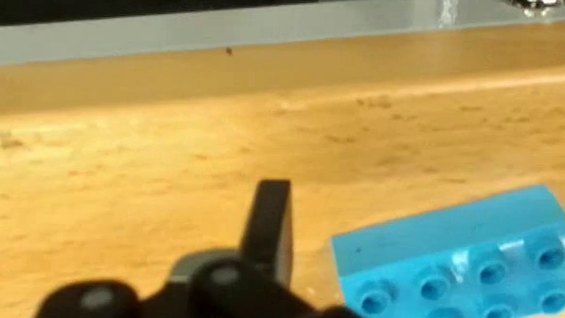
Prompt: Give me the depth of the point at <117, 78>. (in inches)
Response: 7.8 inches.

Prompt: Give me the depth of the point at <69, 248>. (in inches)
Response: 7.9 inches.

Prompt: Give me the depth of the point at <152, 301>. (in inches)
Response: 4.6 inches.

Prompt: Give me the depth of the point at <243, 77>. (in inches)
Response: 7.6 inches.

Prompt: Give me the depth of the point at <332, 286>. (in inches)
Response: 8.4 inches.

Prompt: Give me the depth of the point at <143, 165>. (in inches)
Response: 7.4 inches.

